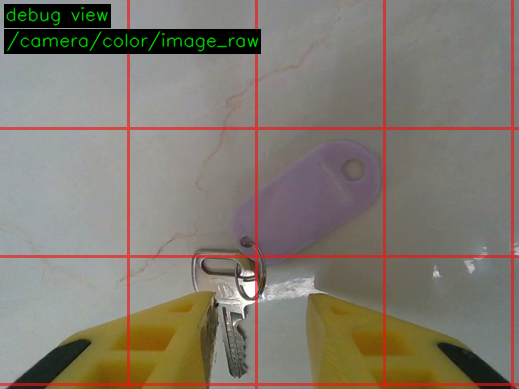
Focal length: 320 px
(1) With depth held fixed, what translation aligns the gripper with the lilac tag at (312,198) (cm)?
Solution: 1.5 cm to the right and 2.9 cm up should do it.
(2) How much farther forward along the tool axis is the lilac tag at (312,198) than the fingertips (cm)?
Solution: Close to 1.5 cm.
